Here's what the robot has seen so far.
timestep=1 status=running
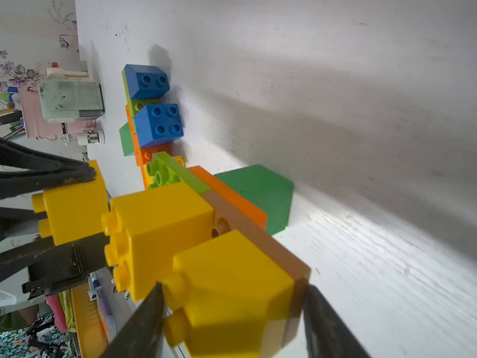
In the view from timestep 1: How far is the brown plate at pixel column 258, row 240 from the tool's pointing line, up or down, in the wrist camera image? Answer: 2 cm up
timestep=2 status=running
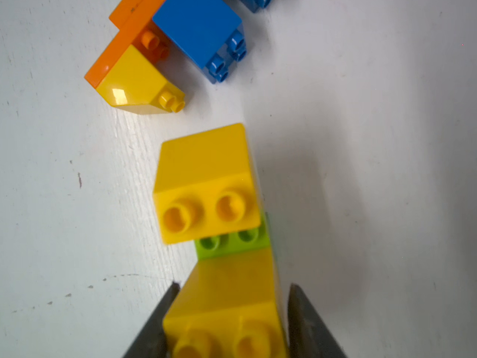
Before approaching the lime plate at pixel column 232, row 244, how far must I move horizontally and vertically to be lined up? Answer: 0 cm right; 2 cm up
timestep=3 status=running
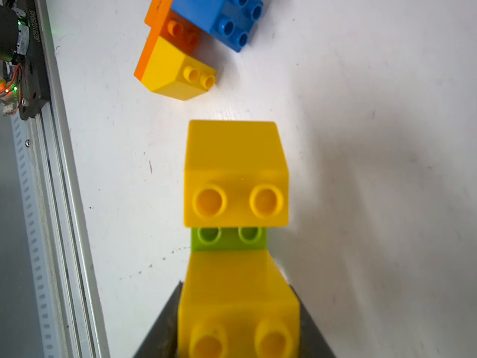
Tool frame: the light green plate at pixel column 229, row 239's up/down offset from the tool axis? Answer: 2 cm up
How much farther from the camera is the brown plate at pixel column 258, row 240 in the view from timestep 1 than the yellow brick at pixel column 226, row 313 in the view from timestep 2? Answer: 2 cm
